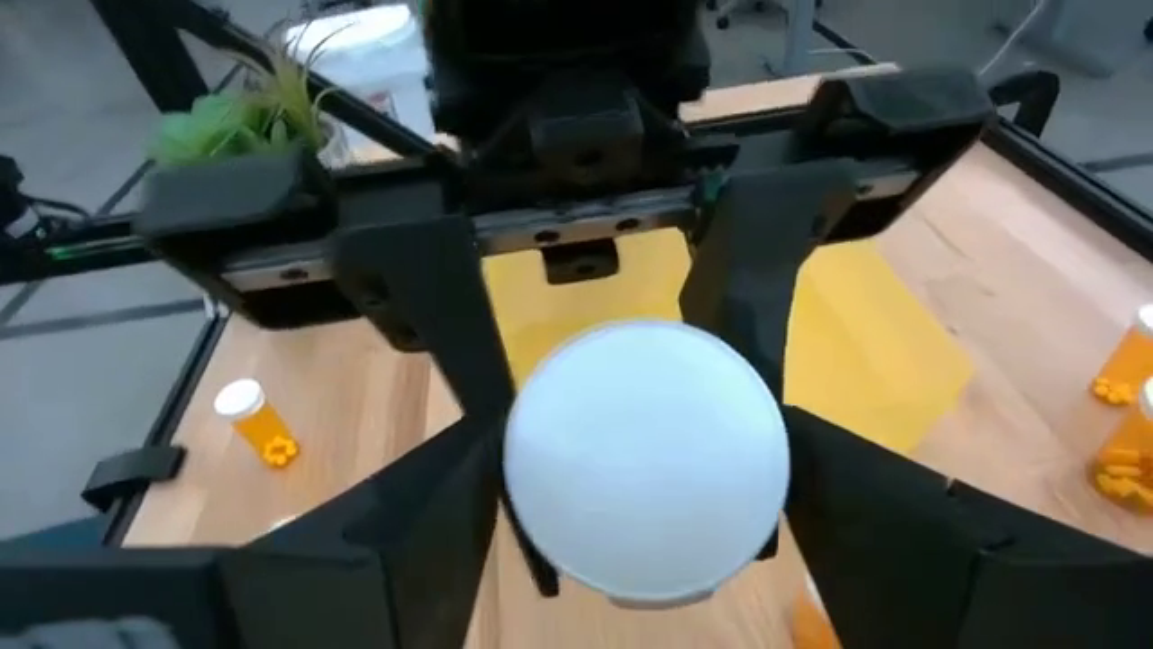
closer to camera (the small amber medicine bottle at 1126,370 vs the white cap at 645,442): the white cap
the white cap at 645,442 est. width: 4.4 cm
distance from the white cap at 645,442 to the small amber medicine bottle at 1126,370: 38.1 cm
